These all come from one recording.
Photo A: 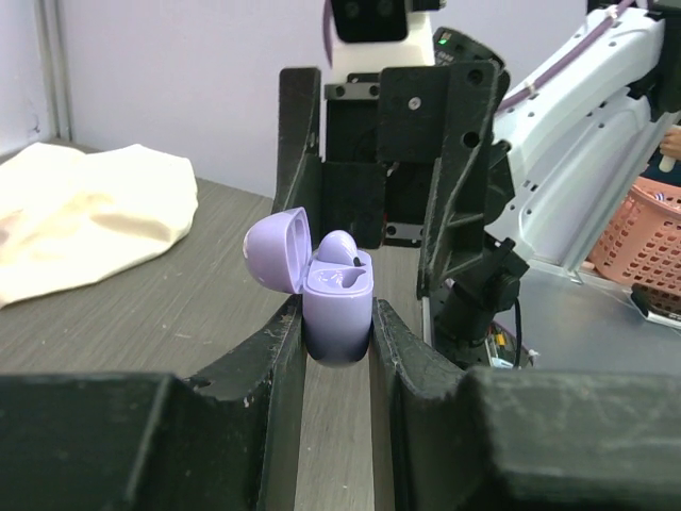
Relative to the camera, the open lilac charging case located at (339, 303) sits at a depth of 11.1 cm.
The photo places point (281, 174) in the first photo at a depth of 20.3 cm.
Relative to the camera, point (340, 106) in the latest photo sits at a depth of 24.1 cm.
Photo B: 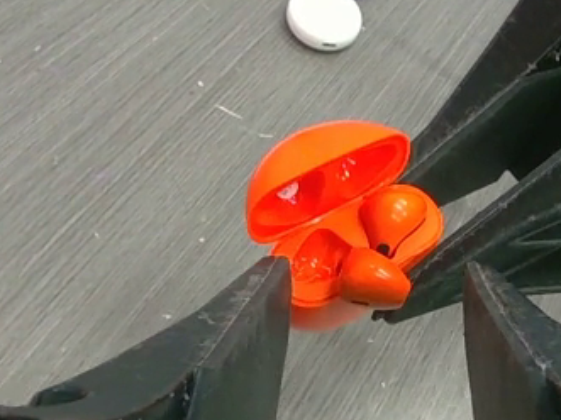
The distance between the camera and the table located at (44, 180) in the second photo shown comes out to 35.7 cm.
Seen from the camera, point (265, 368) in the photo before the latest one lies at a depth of 8.2 cm.
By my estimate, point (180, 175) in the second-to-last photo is 65.6 cm from the camera.
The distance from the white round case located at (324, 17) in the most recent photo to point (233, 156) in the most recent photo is 11.6 cm.
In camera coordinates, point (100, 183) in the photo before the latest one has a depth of 51.6 cm.
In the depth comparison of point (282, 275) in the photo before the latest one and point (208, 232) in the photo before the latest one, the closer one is point (282, 275) in the photo before the latest one.
